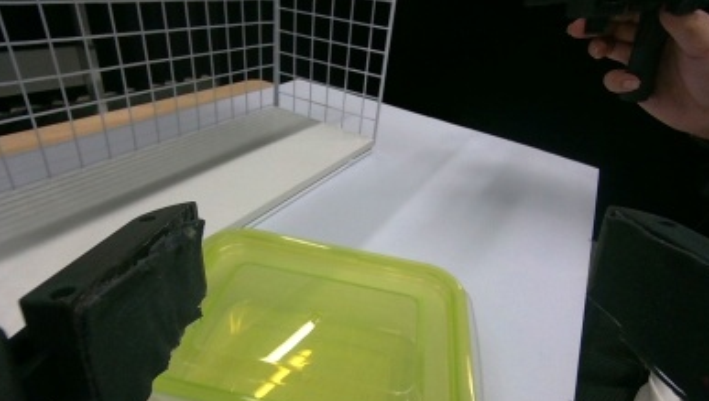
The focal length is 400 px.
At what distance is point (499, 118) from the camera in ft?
2.418

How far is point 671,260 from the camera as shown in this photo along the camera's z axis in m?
0.069

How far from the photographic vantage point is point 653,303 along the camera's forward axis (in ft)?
0.237

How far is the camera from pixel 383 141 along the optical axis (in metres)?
0.521

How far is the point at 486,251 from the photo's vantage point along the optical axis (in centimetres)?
34.1

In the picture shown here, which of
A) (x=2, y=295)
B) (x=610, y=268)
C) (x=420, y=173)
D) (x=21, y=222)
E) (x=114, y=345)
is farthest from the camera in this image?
(x=420, y=173)

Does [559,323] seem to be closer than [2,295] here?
No

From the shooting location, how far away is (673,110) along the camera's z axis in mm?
338

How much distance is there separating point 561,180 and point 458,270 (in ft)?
0.854

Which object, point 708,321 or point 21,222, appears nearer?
point 708,321

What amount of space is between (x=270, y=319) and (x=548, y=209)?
31.8cm

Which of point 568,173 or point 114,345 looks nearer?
point 114,345

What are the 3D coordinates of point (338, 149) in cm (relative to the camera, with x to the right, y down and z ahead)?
(-1.8, -5.8, 45.0)

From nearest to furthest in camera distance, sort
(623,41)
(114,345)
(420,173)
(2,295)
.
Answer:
(114,345)
(2,295)
(623,41)
(420,173)

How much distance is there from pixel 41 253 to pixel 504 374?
301 millimetres

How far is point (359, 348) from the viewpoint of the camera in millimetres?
239

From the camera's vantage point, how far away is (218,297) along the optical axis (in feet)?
0.855

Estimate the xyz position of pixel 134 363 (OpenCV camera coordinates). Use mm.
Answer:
(-35, 26, 63)

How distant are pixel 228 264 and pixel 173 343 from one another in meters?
0.224

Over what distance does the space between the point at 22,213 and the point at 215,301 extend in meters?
0.161

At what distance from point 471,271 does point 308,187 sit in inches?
6.73

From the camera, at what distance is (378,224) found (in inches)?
14.05

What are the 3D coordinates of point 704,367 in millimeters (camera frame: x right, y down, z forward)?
(57, 27, 63)
